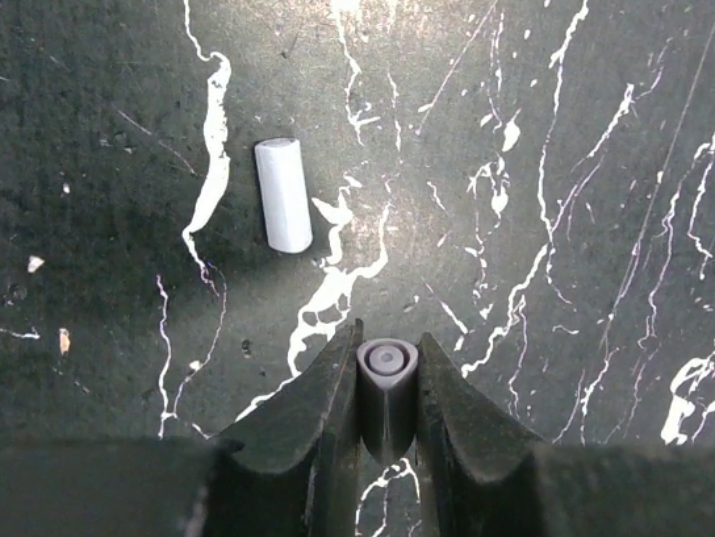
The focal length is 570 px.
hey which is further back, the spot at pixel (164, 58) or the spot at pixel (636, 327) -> spot at pixel (636, 327)
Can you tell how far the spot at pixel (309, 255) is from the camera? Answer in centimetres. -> 17.7
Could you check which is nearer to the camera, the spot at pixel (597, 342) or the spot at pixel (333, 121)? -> spot at pixel (333, 121)
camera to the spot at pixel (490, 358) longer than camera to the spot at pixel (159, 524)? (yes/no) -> yes
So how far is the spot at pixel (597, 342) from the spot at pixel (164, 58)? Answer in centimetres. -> 19.0
